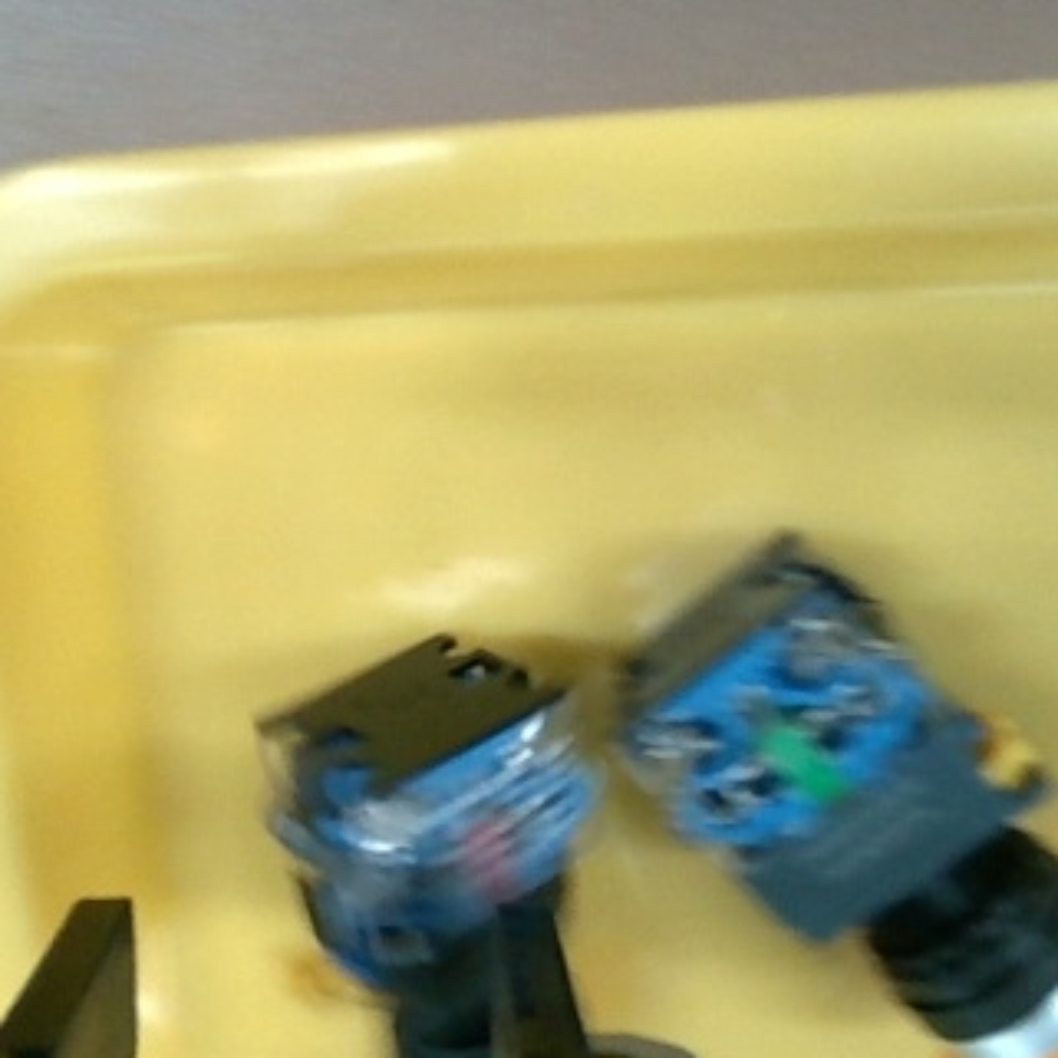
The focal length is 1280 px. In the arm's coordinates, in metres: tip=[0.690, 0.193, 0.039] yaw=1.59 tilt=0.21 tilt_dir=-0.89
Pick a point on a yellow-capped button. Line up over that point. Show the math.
Yellow-capped button: pixel (430, 805)
Where the gripper would land: (331, 944)
Error right in the picture ≈ 0.014 m
Error up in the picture ≈ 0.023 m
Picture right, in the arm's axes = (cos(yaw), sin(yaw)) = (cos(1.59), sin(1.59)) = (-0.019, 1.000)
Picture up, in the arm's axes = (-sin(yaw), cos(yaw)) = (-1.000, -0.019)
Move = error right × picture right + error up × picture up = 0.014 × (-0.019, 1.000) + 0.023 × (-1.000, -0.019) = (-0.023, 0.014) m
Target = tip + move = (0.690, 0.193) + (-0.023, 0.014) = (0.667, 0.207) m
Distance to move = √((-0.023)² + 0.014²) = 0.027 m
Lined up to begin with (within 0.02 m)? 0.027 ≥ 0.02, so no
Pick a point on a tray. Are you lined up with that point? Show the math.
Tray: pixel (825, 407)
Where the gripper would land: (331, 944)
Error right in the picture ≈ 0.064 m
Error up in the picture ≈ 0.069 m
Picture right, in the arm's axes = (cos(yaw), sin(yaw)) = (cos(1.59), sin(1.59)) = (-0.019, 1.000)
Picture up, in the arm's axes = (-sin(yaw), cos(yaw)) = (-1.000, -0.019)
Move = error right × picture right + error up × picture up = 0.064 × (-0.019, 1.000) + 0.069 × (-1.000, -0.019) = (-0.070, 0.063) m
Target = tip + move = (0.690, 0.193) + (-0.070, 0.063) = (0.620, 0.256) m
Distance to move = √((-0.070)² + 0.063²) = 0.094 m
Lined up (within 0.02 m)? 0.094 ≥ 0.02, so no
